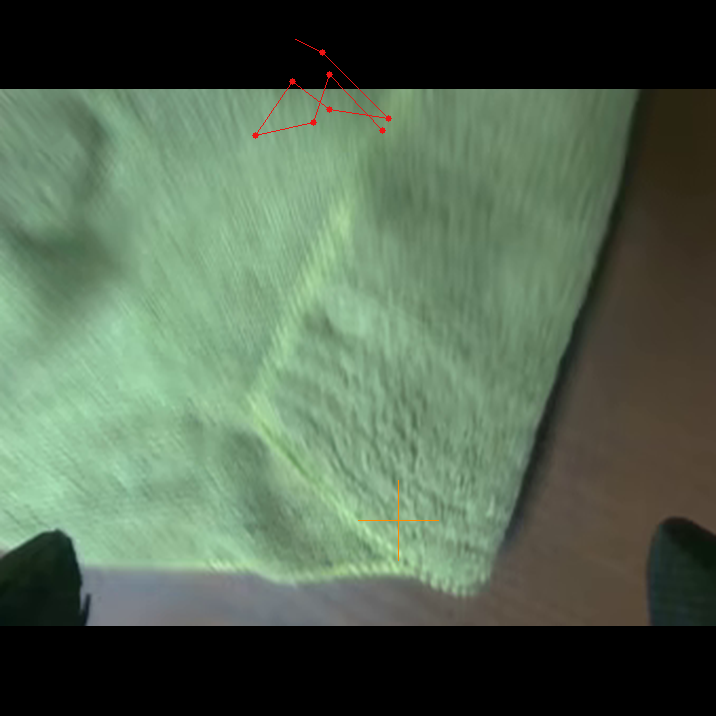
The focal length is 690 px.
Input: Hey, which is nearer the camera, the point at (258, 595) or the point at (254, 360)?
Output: point at (254, 360)
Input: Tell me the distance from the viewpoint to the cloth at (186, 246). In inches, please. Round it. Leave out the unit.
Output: 6
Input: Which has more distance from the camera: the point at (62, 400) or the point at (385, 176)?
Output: point at (62, 400)
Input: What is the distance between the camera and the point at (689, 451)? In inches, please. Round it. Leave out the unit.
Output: 6
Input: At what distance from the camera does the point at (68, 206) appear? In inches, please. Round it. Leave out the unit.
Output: 6
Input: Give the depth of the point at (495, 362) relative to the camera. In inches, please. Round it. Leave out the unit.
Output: 6
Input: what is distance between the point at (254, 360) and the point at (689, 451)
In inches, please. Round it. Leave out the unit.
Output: 4
